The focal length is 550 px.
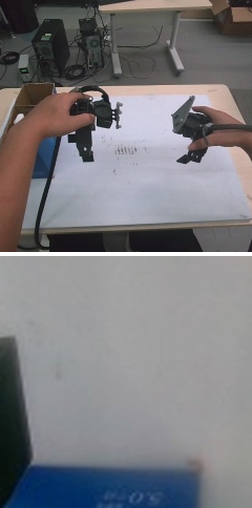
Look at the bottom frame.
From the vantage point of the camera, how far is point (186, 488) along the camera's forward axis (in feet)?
1.01

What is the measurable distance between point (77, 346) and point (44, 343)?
0.02 meters

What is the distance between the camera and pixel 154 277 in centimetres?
28.1

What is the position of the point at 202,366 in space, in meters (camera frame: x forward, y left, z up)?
(0.297, -0.042, 0.008)

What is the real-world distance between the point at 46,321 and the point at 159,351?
0.06 m

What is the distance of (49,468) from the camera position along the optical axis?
334 millimetres

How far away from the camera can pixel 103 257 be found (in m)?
0.28

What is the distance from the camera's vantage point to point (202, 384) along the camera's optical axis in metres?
0.30

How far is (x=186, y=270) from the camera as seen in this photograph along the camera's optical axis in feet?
0.91

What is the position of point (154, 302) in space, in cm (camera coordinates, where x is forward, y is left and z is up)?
(28.7, -1.5, 4.1)

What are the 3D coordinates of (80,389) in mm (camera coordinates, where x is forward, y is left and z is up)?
(314, 24, -4)

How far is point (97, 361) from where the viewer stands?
1.002 ft

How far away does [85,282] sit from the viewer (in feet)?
0.94

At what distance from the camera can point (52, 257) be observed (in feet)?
0.94
